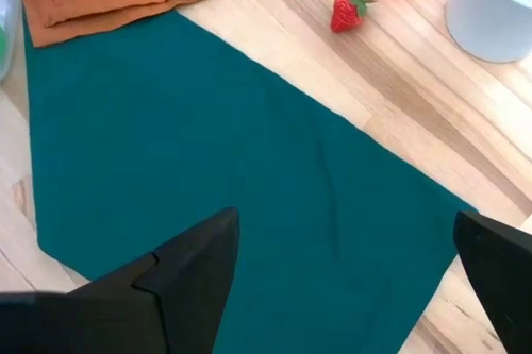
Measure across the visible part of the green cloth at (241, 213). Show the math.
Real span: about 39.2 cm
Opposite edges: (28, 81), (415, 321)
Apparent span = sqrt((415 - 28)^2 + (321 - 81)^2) = 455 px
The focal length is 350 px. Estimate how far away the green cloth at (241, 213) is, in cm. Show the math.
Depth = focal length * real span / apparent span = 350 * 39.2 / 455 = 30.2 cm
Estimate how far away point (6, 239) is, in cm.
28.2
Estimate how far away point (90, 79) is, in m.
0.311
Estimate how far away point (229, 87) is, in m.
0.311
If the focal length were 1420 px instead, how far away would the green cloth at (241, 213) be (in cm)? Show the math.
Depth = focal length * real span / apparent span = 1420 * 39.2 / 455 = 122.3 cm
